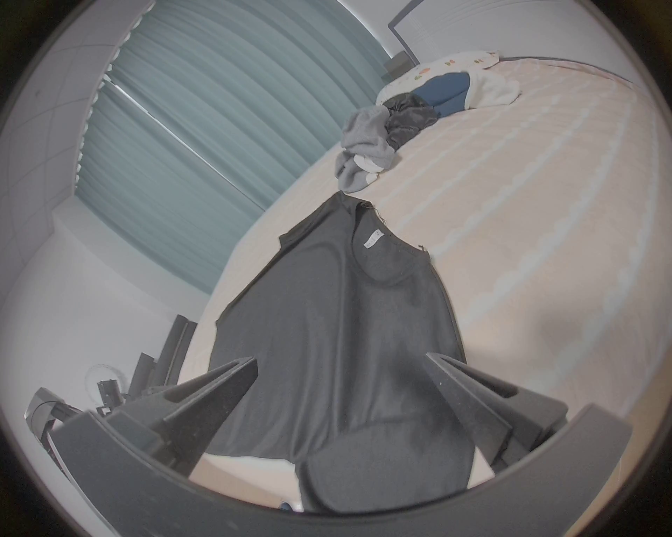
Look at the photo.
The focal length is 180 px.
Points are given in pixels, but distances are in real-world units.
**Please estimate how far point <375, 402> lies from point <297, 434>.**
Somewhere around 10.8cm.

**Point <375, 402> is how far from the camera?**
Estimated at 13.1cm.

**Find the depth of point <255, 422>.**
Looks like 20.3cm.

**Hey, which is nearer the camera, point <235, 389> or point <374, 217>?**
Point <235, 389> is nearer the lens.

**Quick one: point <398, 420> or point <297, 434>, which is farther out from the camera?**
Point <297, 434> is further away.

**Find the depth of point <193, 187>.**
136.4cm or so.

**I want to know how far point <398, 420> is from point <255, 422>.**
~21.8cm

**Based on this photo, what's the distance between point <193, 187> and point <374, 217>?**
Roughly 191.1cm.

